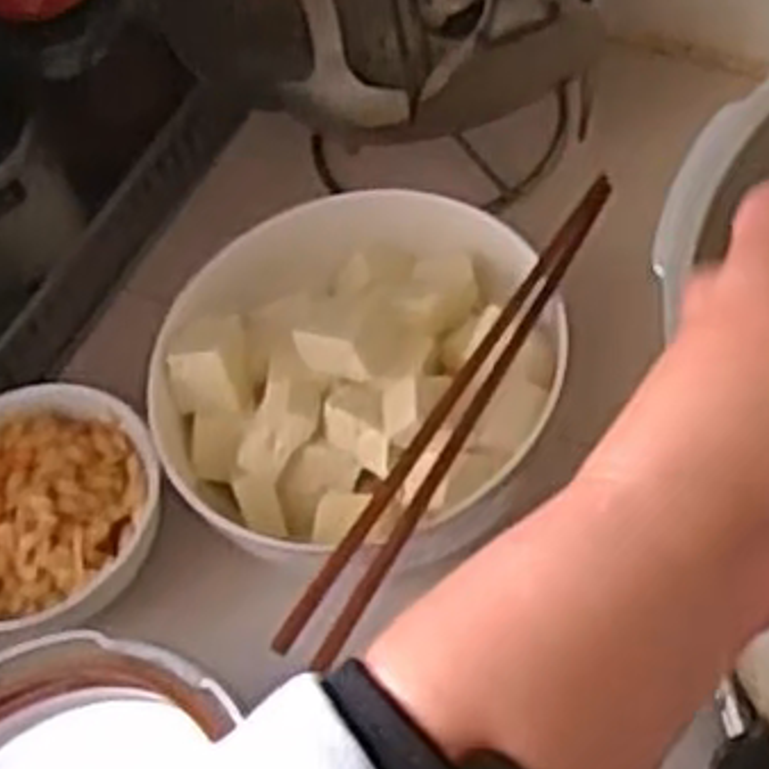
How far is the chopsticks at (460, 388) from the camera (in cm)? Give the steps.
Endpoints: (609, 186), (312, 655)
Real size ~ 22.7 cm
Apparent size = sqrt((609 - 312)**2 + (655 - 186)**2) = 555 px
Focal length ~ 1500 px
Distance = focal length * real size / apparent size = 1500 * 22.7 / 555 = 61.4 cm
